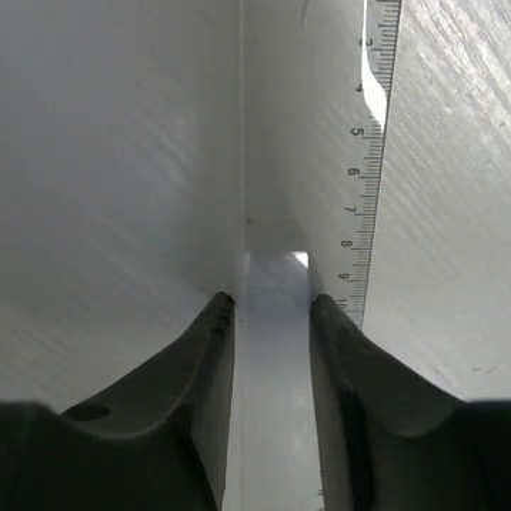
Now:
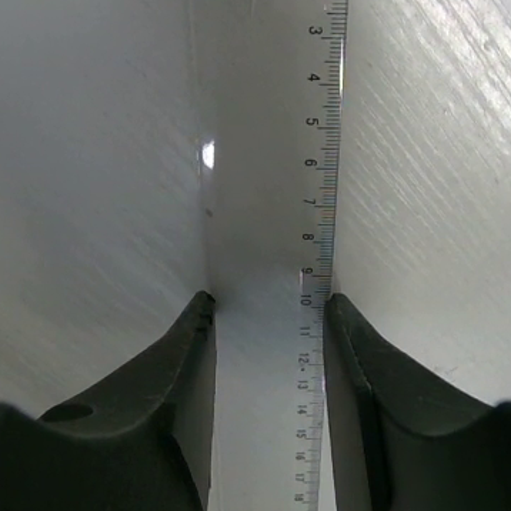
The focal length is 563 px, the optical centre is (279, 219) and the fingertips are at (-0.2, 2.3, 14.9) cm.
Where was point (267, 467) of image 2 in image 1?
[292, 463]
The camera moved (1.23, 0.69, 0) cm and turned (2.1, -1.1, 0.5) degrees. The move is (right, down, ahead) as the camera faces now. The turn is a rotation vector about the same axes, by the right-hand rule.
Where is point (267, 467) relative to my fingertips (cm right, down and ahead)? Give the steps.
Match in image 1: (292, 463)
Lens distortion: small
Corrected for the turn = (292, 463) rotated by (-2.1, 1.1, -0.5) degrees = (305, 488)
Parallax in x = 305 − 267 = 38 px
Pixels from centre = 305 − 279 = 26 px
Depth = (focal length × move right − pixels from centre × move ahead) / parallax = (563 × 1.23 − 26 × 0) / 38 = (692.49 − 0) / 38 = 692.49 / 38 = 18.2 cm
Right of the camera = (x − centre x) × depth / focal length = (267 − 279) × 18.2 / 563 = -0.4 cm
Down from the camera = (y − centre y) × depth / focal length = (467 − 219) × 18.2 / 563 = 8.0 cm
Offset = (right, down, depth) − fingertips = (-0.4, 8.0, 18.2) − (-0.2, 2.3, 14.9) = (-0.2, 5.7, 3.3) cm
Would closing now pinch that exact spot? no
